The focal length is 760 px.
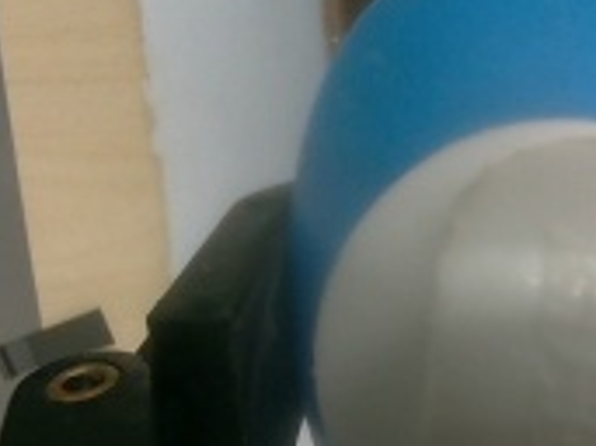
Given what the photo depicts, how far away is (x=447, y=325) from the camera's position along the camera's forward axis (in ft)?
0.20

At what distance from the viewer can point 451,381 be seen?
0.204ft

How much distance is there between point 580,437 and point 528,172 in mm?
23

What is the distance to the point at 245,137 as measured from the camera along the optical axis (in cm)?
37.8

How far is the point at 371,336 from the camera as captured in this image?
0.07 meters

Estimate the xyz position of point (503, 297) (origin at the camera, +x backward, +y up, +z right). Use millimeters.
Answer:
(-60, -6, 17)

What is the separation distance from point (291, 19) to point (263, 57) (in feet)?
0.07

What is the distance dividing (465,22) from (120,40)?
0.34m

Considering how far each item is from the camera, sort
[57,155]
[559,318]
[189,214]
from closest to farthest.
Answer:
[559,318] → [189,214] → [57,155]

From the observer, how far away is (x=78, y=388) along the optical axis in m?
0.08

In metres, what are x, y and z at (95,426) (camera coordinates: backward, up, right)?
(-0.071, -0.018, -0.017)

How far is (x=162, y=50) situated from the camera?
385 millimetres

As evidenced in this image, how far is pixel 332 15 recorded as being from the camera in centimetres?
19.3

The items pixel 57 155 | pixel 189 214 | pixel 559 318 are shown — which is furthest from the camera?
pixel 57 155

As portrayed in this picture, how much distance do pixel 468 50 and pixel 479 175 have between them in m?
0.02

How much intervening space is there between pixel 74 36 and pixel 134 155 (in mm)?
66

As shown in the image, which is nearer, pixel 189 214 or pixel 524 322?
pixel 524 322

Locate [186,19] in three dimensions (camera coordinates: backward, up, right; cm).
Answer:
(-37.9, 9.8, -5.1)

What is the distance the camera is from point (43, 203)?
0.43m

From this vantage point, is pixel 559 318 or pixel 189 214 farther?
pixel 189 214

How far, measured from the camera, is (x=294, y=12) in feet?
1.19
